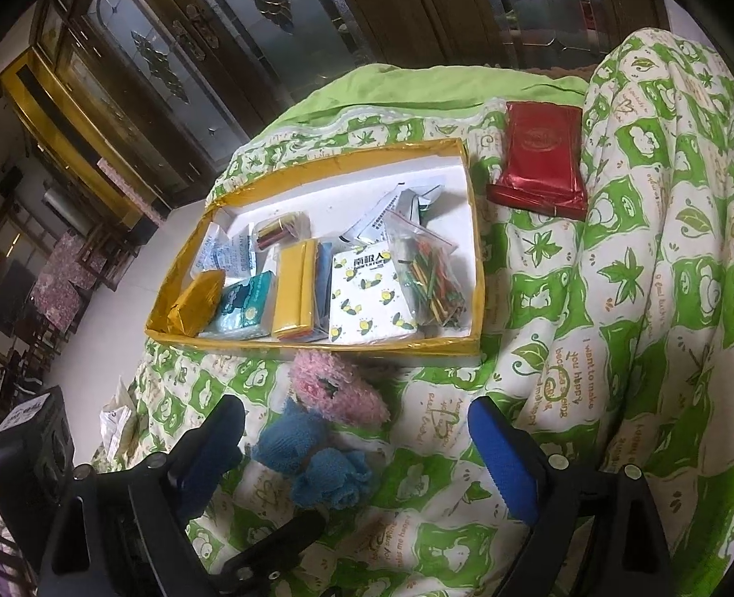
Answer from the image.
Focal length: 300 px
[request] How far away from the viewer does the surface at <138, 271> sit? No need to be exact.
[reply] 1836 millimeters
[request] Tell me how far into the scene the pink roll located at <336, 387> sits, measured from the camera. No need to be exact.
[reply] 142 millimeters
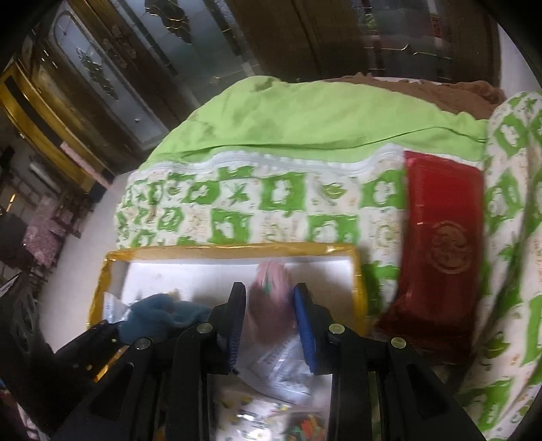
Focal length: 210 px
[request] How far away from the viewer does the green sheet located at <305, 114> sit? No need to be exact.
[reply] 206 millimeters
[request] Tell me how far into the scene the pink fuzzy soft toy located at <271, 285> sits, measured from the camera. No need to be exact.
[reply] 119 millimeters
